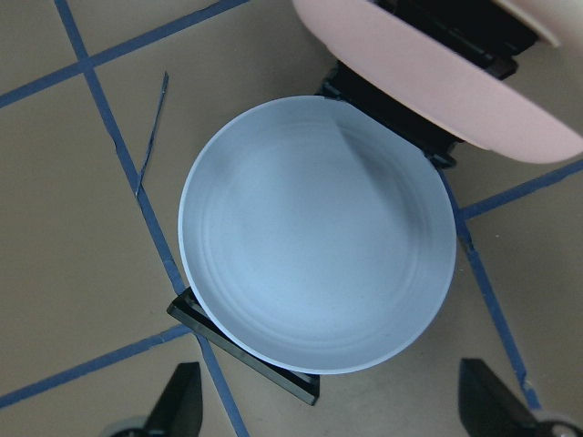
I need to know whether the plate seen at (316, 229) is less than 40cm from the hand's fingertips.
Answer:
yes
